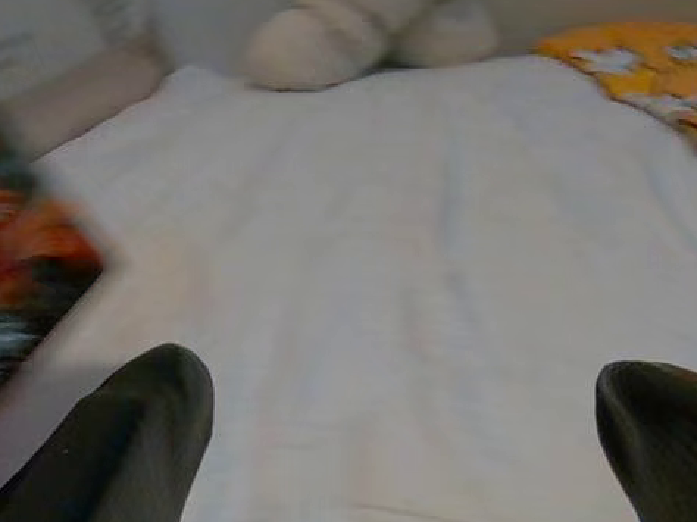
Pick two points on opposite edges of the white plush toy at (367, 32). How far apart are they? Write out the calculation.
Real size ≈ 38.4 cm
Opposite edges: (258, 32), (494, 32)
Apparent size = 494 − 258 = 236 px
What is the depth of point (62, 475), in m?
0.064
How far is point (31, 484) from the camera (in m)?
0.063
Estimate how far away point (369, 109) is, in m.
0.780
